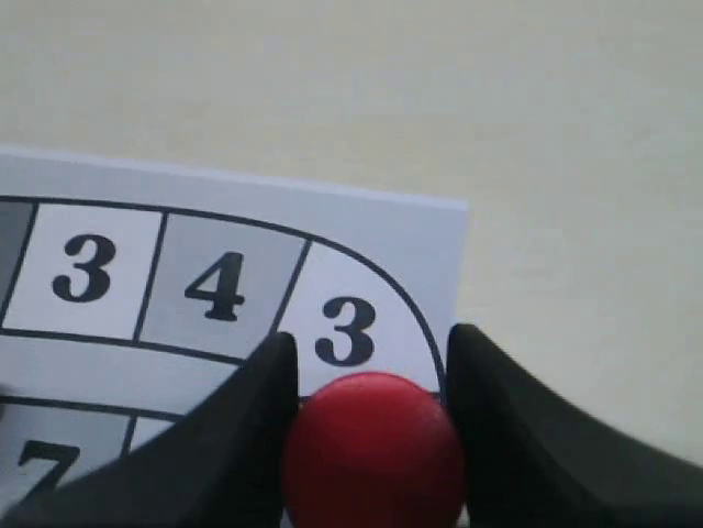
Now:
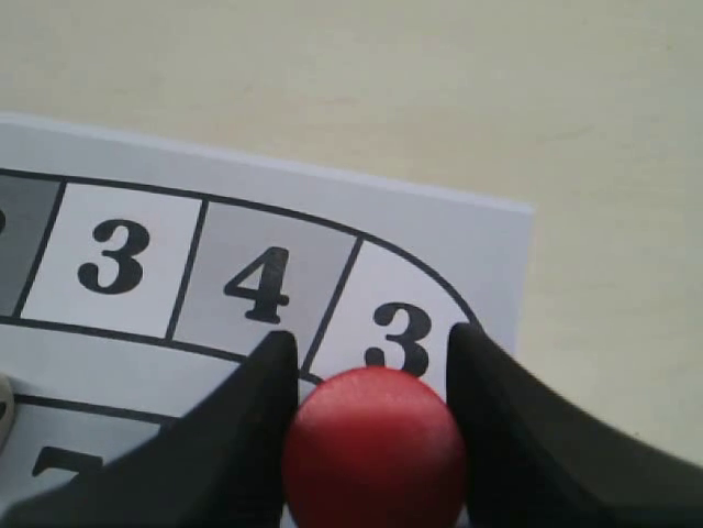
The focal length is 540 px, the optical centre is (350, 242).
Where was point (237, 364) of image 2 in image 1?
[199, 360]
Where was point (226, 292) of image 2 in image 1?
[187, 295]
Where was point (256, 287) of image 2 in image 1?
[214, 289]
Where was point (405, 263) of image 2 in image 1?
[351, 260]
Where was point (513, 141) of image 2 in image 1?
[448, 143]
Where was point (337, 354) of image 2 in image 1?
hidden
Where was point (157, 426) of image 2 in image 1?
[129, 418]
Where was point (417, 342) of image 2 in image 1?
[363, 331]
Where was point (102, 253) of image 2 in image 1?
[73, 265]
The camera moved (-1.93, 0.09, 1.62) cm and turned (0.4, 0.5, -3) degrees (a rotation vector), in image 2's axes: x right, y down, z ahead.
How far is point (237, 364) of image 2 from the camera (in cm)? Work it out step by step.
Same point in image 1: (199, 360)
Lens distortion: small
Corrected for the turn = (199, 360) rotated by (-0.4, -0.5, 3) degrees = (188, 356)
Shift in x = 188 - 237 = -49 px
Pixels from centre = 188 - 350 = -162 px
Depth = (focal length * move right - pixels from centre * move ahead) / shift = (540 * (-1.93) - (-162) * 1.62) / (-49) = (-1042.2 - (-262.44)) / (-49) = -779.76 / (-49) = 15.9 cm
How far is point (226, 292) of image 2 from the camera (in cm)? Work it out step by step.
Same point in image 1: (187, 295)
Lens distortion: small
Corrected for the turn = (187, 295) rotated by (-0.4, -0.5, 3) degrees = (179, 290)
Shift in x = 179 - 226 = -47 px
Pixels from centre = 179 - 350 = -171 px
Depth = (focal length * move right - pixels from centre * move ahead) / shift = (540 * (-1.93) - (-171) * 1.62) / (-47) = (-1042.2 - (-277.02)) / (-47) = -765.18 / (-47) = 16.3 cm
